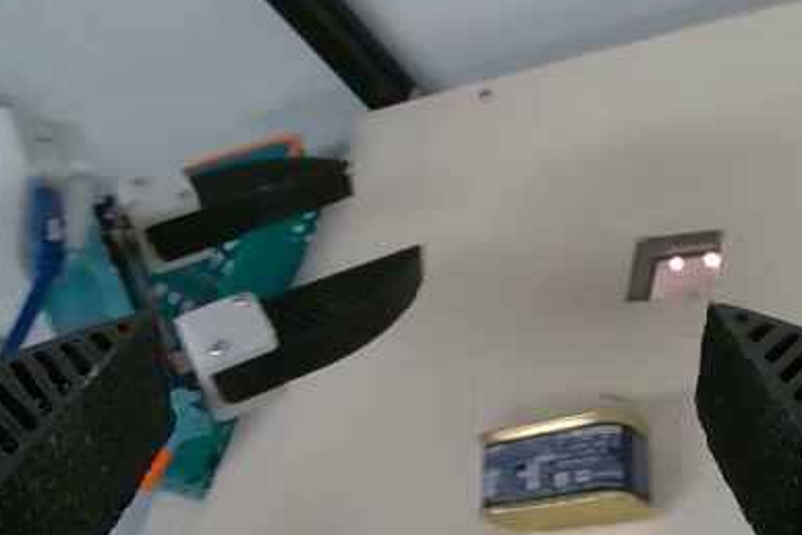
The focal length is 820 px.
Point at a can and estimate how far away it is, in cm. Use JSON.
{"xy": [566, 473], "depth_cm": 45.1}
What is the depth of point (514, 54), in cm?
76.8
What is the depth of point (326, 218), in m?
0.792
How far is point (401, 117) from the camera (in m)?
0.801
